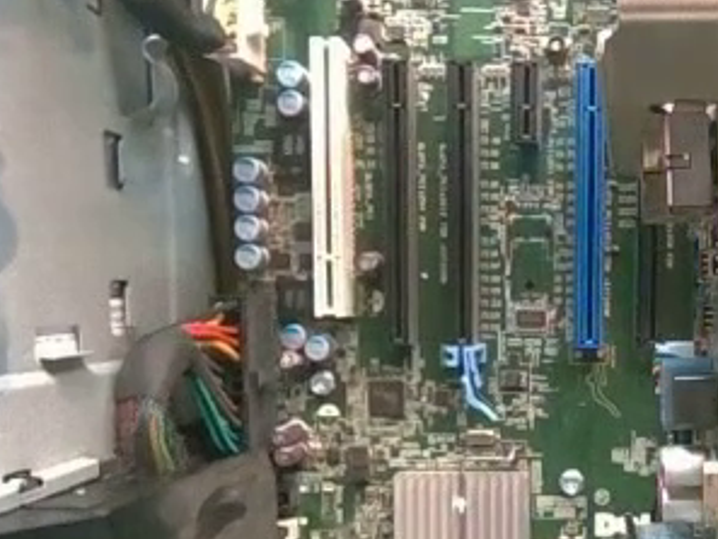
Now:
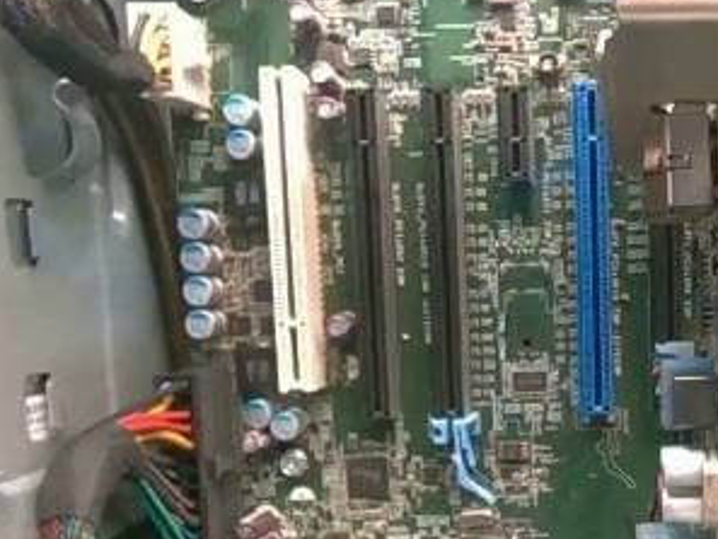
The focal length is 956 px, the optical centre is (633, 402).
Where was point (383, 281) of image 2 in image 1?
[407, 227]
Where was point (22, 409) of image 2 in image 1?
[107, 307]
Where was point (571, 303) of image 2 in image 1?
[569, 252]
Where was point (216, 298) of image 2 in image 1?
[262, 235]
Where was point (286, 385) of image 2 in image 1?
[320, 311]
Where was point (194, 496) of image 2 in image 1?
[238, 402]
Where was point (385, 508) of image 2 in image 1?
[400, 426]
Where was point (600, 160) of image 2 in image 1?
[598, 129]
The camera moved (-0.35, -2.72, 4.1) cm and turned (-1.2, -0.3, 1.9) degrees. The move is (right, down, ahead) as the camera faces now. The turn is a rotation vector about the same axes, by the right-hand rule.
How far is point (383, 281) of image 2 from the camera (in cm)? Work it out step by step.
Same point in image 1: (407, 227)
Lens distortion: small
Without the rotation = (407, 227) rotated by (1.2, 0.3, -1.9) degrees = (405, 214)
Parallax in y = 214 - 281 = -67 px
Pixels from centre = 214 - 402 = -188 px
Depth = (focal length * move down - pixels from centre * move ahead) / parallax = (956 * (-2.72) - (-188) * 4.1) / (-67) = (-2600.32 - (-770.8)) / (-67) = -1829.52 / (-67) = 27.3 cm
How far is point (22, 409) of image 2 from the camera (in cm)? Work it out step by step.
Same point in image 1: (107, 307)
Lens distortion: too large to triangulate
Depth by eye: about 20.4 cm
